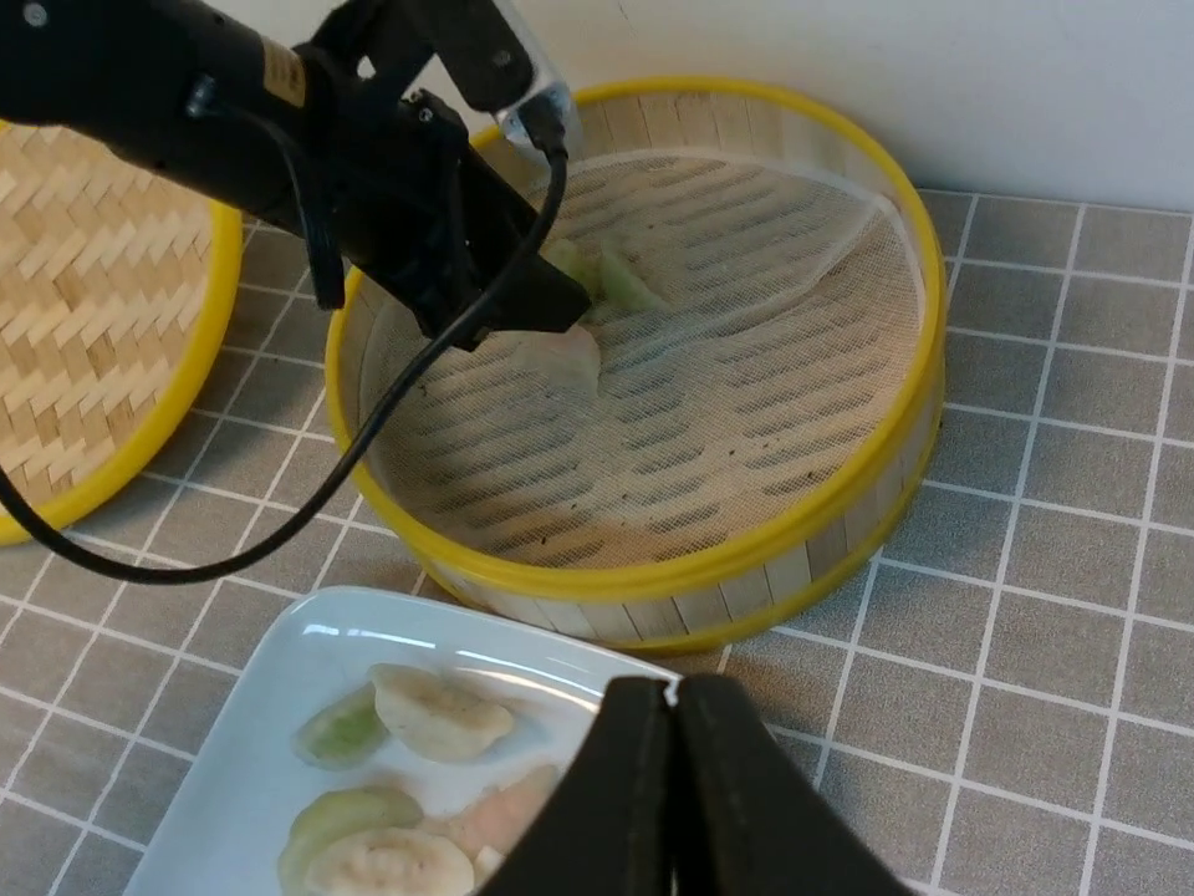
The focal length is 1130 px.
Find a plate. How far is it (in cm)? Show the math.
Location: (351, 630)
Opposite edges: (315, 595), (403, 789)
Size in the image = √((403 − 315)² + (789 − 595)²) = 213 px
Actual size ≈ 9.0 cm
Distance from the camera = focal length × actual size / size in the image = 1130 × 9.0 / 213 = 47.7 cm
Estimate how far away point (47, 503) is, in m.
0.549
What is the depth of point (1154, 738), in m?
0.404
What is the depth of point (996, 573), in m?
0.447
